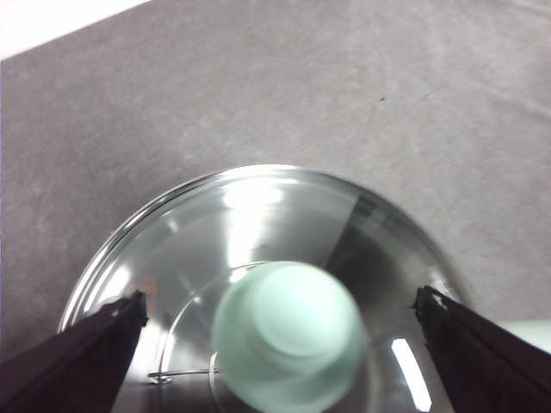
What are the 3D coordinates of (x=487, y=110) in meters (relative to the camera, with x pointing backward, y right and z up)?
(-0.430, 0.225, 0.106)

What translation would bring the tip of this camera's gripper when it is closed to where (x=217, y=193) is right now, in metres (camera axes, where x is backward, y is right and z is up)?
(-0.049, -0.029, 0.036)

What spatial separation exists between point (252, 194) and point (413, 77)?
0.346 metres

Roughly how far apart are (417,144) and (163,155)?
248 millimetres

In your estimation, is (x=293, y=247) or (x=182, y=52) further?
(x=182, y=52)

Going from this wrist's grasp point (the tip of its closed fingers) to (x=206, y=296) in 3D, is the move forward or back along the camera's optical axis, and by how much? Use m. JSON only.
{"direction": "forward", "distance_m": 0.055}

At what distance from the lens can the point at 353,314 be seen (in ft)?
0.413

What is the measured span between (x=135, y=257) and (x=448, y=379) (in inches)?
4.62

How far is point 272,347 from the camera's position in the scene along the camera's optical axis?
0.352ft

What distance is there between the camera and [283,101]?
0.407 metres

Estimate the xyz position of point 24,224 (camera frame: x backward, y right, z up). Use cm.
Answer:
(-31.1, -20.4, -1.4)

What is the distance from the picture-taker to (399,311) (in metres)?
0.173

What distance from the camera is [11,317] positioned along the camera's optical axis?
0.904 ft

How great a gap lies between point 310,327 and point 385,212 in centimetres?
8.8

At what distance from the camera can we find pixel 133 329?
4.51 inches

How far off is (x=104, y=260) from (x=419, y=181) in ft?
0.992

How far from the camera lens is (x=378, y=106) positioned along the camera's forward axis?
41.8 cm

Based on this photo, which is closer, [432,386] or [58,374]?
[58,374]

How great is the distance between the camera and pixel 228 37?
450 mm

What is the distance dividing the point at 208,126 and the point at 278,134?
0.068 metres

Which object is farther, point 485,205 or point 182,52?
point 182,52

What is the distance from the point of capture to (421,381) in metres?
0.163

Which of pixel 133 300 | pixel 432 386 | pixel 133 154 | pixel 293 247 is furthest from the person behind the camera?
pixel 133 154

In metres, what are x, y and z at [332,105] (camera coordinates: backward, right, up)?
(-0.412, 0.053, 0.107)

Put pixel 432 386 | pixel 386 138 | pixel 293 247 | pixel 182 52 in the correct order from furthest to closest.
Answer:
1. pixel 182 52
2. pixel 386 138
3. pixel 293 247
4. pixel 432 386

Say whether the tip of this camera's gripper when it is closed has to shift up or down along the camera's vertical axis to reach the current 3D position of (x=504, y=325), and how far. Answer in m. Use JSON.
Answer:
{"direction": "down", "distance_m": 0.064}

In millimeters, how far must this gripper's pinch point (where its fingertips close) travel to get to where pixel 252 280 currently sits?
13
